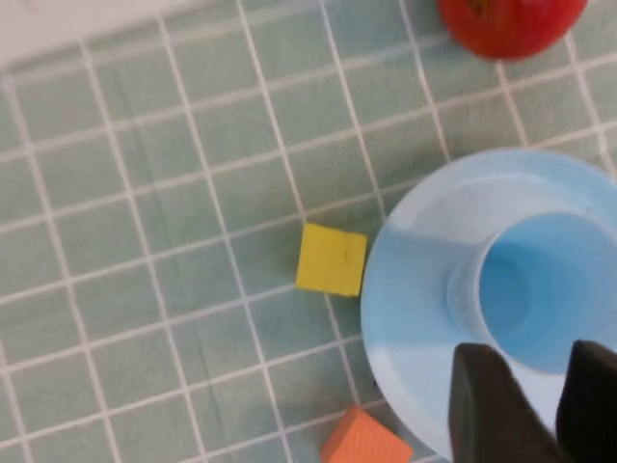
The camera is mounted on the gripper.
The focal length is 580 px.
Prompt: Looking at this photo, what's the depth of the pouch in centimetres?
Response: pouch not found

Prompt: I need the actual distance from the surface at [471, 28] to the cup at [530, 290], not the on-screen one. (in centimetres)
Response: 16.2

Prompt: Looking at this photo, what's the depth of the surface at [501, 408] in centimetres?
Response: 8.7

Prompt: For this image, determine the depth of the surface at [111, 418]. (in centimetres)
Response: 36.5

